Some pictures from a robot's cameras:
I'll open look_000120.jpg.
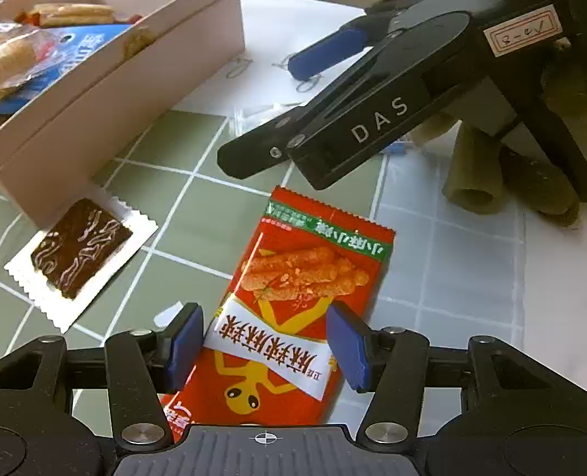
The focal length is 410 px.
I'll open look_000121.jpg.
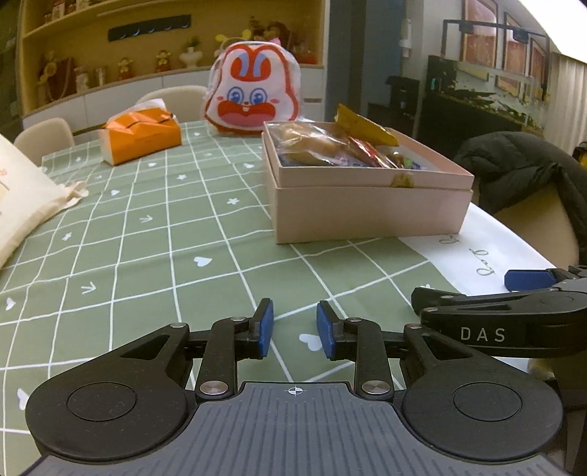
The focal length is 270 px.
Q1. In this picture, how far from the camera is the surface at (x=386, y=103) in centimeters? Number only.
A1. 217.0

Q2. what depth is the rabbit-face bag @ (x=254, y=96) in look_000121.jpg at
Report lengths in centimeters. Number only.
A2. 48.9

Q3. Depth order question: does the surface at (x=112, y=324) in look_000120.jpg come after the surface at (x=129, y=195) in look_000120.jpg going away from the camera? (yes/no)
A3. no

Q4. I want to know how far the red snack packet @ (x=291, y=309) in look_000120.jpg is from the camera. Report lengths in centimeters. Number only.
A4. 16.2

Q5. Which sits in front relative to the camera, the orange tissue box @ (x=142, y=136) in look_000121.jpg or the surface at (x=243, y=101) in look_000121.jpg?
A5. orange tissue box @ (x=142, y=136) in look_000121.jpg

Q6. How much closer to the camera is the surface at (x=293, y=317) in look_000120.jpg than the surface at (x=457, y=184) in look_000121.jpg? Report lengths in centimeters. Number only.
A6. 6.5

